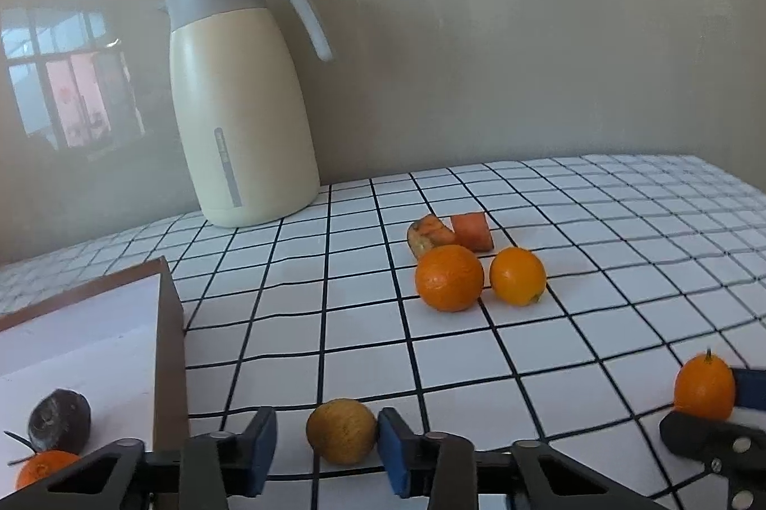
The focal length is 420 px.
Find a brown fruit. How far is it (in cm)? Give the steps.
Pixel: (342, 426)
Edges: (314, 410), (369, 451)
Size in pixels = √((369 − 314)² + (451 − 410)²) = 69 px
True size ≈ 2.6 cm
Depth = focal length × true size ÷ size in pixels = 420 × 2.6 ÷ 69 = 15.8 cm
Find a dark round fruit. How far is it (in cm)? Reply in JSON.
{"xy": [62, 418], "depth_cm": 17.8}
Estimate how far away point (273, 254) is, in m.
0.35
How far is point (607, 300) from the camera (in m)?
0.22
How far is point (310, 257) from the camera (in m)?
0.33
